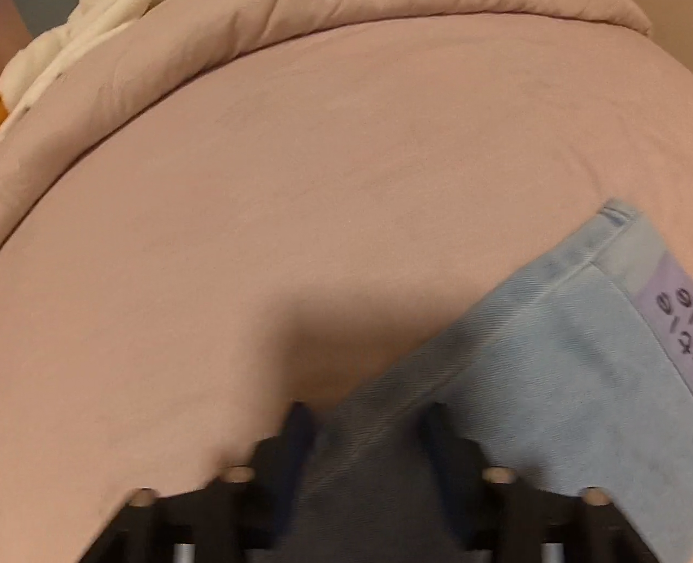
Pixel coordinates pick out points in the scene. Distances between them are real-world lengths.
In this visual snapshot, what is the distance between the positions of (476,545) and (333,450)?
0.151 ft

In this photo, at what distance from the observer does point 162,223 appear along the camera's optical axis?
0.435ft

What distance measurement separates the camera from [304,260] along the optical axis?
0.11 meters

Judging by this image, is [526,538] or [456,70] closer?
[526,538]

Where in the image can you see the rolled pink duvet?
(314, 24)

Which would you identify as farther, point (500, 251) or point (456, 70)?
point (456, 70)

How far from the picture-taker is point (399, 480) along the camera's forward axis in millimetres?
78

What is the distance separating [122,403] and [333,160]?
0.12 meters

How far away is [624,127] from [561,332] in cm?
14.4

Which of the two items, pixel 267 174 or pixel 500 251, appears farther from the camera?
pixel 267 174

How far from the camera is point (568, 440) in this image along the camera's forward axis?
7.2cm

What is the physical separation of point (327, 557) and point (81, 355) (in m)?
0.13

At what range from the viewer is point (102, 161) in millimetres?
178

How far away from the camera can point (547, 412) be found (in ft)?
0.25

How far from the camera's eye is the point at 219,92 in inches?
7.03

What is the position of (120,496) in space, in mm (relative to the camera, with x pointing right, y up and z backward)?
(-85, -73, -82)

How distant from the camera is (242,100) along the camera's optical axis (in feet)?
0.55

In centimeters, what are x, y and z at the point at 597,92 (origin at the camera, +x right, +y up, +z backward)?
(15.1, 12.7, -14.2)
